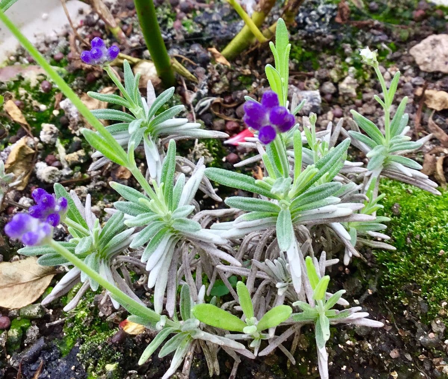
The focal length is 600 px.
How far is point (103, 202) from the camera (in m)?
0.30
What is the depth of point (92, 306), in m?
0.26
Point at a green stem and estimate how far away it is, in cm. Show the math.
Location: (106, 284)
Opposite edges: (49, 242), (174, 325)
Size in the image = sqrt((174 - 49)^2 + (325 - 242)^2) = 150 px
Real size: about 4.4 cm
Distance from the camera = focal length * real size / size in the image = 600 * 4.4 / 150 = 17.6 cm
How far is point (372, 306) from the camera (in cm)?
25.6
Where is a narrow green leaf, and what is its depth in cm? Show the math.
Location: (235, 180)
Opposite edges: (205, 170), (271, 194)
Size in the image = sqrt((271 - 205)^2 + (194 - 170)^2) = 70 px
Real size: about 2.4 cm
Distance from the camera = focal length * real size / size in the image = 600 * 2.4 / 70 = 20.6 cm
